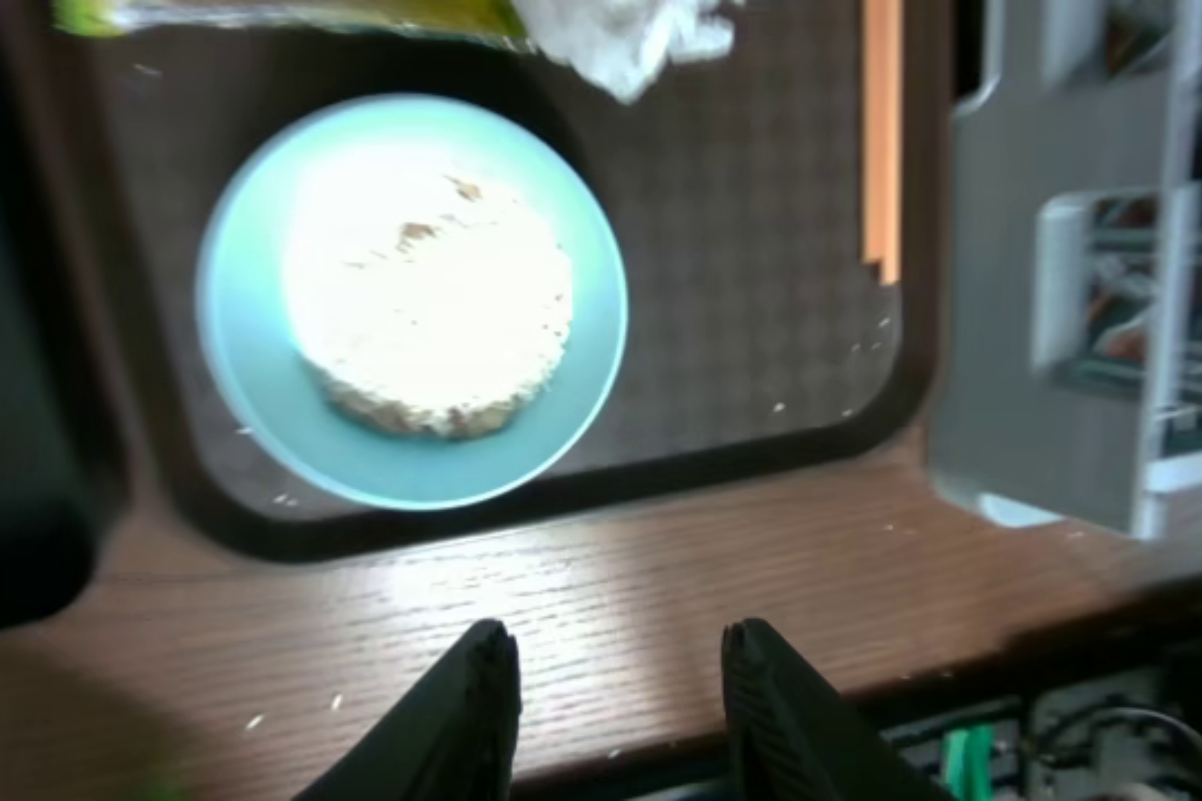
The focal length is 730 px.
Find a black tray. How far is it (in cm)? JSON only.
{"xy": [777, 366], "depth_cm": 29.0}
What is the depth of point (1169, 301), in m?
0.206
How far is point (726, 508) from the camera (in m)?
0.304
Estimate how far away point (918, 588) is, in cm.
33.7
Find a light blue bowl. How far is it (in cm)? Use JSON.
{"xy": [388, 470], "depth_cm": 23.3}
